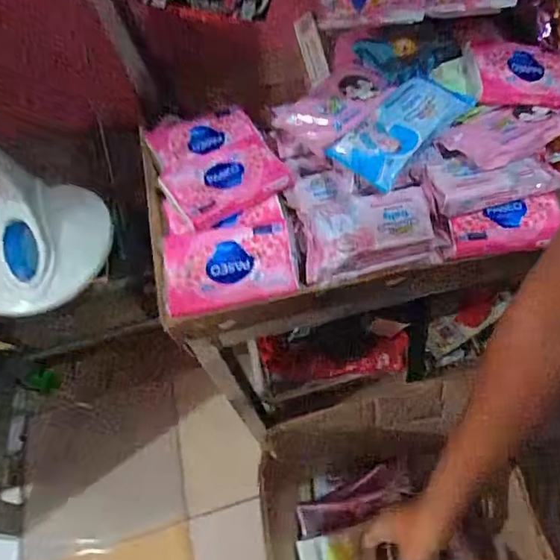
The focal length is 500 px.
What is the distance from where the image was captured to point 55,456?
139.3cm

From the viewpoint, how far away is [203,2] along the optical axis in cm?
52.8

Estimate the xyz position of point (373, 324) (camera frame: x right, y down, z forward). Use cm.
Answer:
(20.9, 9.6, 105.3)

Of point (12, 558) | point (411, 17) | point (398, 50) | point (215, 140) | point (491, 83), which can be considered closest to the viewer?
point (411, 17)

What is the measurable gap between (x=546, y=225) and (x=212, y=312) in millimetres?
445

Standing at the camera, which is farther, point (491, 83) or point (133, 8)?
point (133, 8)

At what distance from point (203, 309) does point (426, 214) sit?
30.7 centimetres

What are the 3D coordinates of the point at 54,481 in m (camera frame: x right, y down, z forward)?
(-0.547, 0.511, 1.400)

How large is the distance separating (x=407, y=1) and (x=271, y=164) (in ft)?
0.972

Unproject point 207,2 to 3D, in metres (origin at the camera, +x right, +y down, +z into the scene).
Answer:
(-0.066, -0.279, 0.527)

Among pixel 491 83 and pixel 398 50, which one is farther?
pixel 398 50

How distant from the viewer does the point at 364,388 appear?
1.134 meters

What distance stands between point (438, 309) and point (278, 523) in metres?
0.521

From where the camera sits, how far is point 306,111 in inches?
28.47

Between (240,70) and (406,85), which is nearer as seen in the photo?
(406,85)

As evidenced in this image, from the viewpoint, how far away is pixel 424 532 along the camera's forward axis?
51.9 centimetres

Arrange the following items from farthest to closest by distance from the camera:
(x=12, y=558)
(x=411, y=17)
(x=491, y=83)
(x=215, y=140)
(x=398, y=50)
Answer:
(x=12, y=558), (x=215, y=140), (x=398, y=50), (x=491, y=83), (x=411, y=17)

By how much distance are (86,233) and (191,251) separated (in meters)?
0.425

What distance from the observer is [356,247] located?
61.5 centimetres

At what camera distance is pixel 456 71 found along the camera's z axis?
2.333 feet

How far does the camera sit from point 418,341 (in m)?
1.055

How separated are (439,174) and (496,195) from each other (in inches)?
3.21

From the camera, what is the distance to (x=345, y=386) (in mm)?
1130
